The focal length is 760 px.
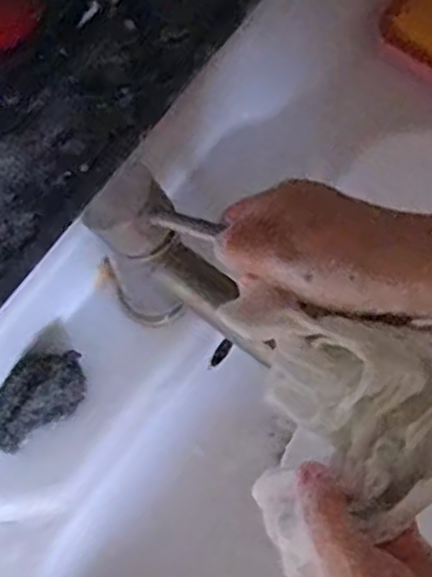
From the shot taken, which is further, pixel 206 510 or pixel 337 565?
pixel 206 510

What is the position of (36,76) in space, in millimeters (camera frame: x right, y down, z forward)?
(-63, -74, 273)

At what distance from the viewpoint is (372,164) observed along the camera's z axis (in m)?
0.622

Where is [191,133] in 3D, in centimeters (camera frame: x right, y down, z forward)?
(-1.9, -12.1, 60.5)

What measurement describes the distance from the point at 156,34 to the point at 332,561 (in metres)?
0.231

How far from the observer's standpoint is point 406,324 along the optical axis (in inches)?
14.08

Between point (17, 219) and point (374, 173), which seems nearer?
point (17, 219)

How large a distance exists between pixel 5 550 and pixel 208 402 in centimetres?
22.0

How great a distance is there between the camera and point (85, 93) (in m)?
0.274

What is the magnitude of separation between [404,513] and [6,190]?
23.4cm

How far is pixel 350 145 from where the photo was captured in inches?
24.54

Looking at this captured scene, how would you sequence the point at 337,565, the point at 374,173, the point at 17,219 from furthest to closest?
the point at 374,173, the point at 337,565, the point at 17,219

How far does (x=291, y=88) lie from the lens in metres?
0.622

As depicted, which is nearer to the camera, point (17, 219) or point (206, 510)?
point (17, 219)

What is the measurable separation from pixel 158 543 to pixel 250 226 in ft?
1.138

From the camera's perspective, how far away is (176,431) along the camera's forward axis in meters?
0.655

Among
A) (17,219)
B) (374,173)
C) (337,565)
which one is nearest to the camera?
(17,219)

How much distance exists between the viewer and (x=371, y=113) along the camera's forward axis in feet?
2.047

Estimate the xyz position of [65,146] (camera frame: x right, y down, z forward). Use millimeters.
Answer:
(-52, -49, 269)

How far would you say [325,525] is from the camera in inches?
13.31

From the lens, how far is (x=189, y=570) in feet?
2.004

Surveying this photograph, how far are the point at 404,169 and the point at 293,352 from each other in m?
0.308

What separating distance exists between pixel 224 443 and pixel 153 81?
1.493 ft
